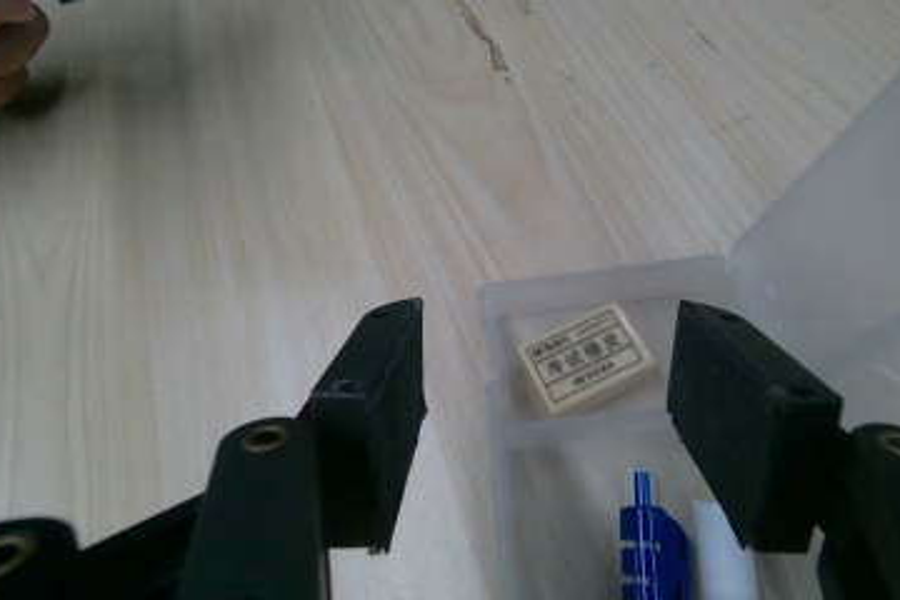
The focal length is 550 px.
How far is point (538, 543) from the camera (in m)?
0.143
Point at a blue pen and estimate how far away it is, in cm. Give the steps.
Position in the image: (646, 536)
Edges: (621, 533), (683, 533)
Apparent size = 683 - 621 = 62 px
True size ~ 1.5 cm
Depth = focal length * true size / apparent size = 550 * 1.5 / 62 = 13.3 cm
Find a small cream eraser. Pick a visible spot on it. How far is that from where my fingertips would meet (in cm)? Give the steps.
Where the fingertips would meet: pixel (537, 331), depth ~ 11.2 cm
Small cream eraser: pixel (586, 358), depth ~ 15.0 cm
Ahead = object depth - fingertip depth = 15.0 - 11.2 = 3.8 cm
Right of the fingertips ~ 1.7 cm
Down from the fingertips ~ 1.0 cm
Total distance = sqrt(ahead**2 + right**2 + down**2) = sqrt(3.8**2 + 1.7**2 + 1.0**2) = 4.3 cm
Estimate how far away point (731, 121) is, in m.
0.203
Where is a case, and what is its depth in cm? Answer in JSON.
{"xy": [503, 301], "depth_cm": 17.4}
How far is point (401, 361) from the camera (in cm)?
8.2
